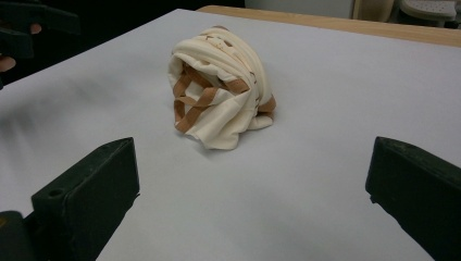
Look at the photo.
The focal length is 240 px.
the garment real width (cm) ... 9.6
